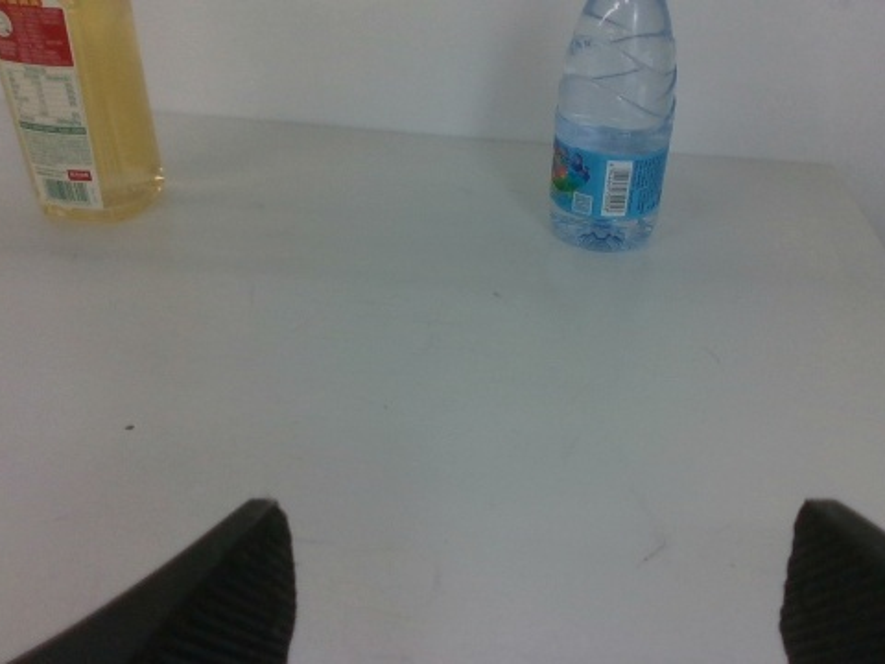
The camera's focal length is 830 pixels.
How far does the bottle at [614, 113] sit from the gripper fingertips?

361 mm

